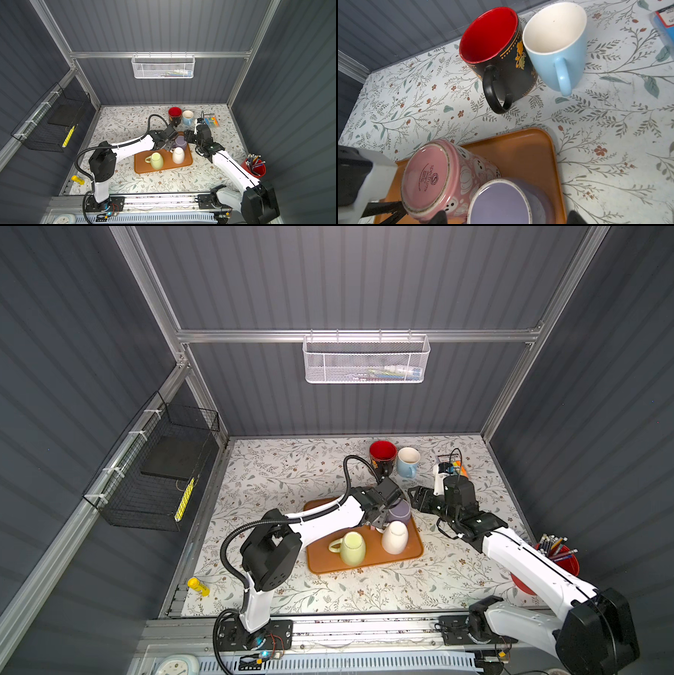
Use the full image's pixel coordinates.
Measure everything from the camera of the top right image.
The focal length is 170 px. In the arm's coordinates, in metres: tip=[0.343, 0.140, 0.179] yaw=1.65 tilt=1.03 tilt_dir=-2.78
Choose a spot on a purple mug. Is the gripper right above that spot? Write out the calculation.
Purple mug: at (501, 221)
Spot straight below the gripper: (551, 220)
Offset right in the image: about -0.041 m
Offset up in the image: about -0.001 m
Image right, in the arm's axes = (cos(yaw), sin(yaw)) = (cos(1.65), sin(1.65)) = (-0.079, 0.997)
Image up, in the arm's axes = (-sin(yaw), cos(yaw)) = (-0.997, -0.079)
Move = offset right * image right + offset up * image up = -0.041 * (-0.079, 0.997) + (-0.001) * (-0.997, -0.079) = (0.004, -0.041) m
New position = tip + move = (0.343, 0.140) + (0.004, -0.041) = (0.347, 0.099) m
Distance to move = sqrt(0.004^2 + (-0.041)^2) = 0.041 m
Lined up (within 0.02 m)? 0.041 >= 0.02, so no
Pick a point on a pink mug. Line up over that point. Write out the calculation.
Pink mug: at (435, 179)
Spot straight below the gripper: (551, 220)
Offset right in the image: about -0.109 m
Offset up in the image: about 0.038 m
Image right, in the arm's axes = (cos(yaw), sin(yaw)) = (cos(1.65), sin(1.65)) = (-0.079, 0.997)
Image up, in the arm's axes = (-sin(yaw), cos(yaw)) = (-0.997, -0.079)
Move = offset right * image right + offset up * image up = -0.109 * (-0.079, 0.997) + 0.038 * (-0.997, -0.079) = (-0.029, -0.112) m
New position = tip + move = (0.343, 0.140) + (-0.029, -0.112) = (0.314, 0.028) m
Distance to move = sqrt((-0.029)^2 + (-0.112)^2) = 0.116 m
Already lined up (within 0.02 m)? 0.116 >= 0.02, so no
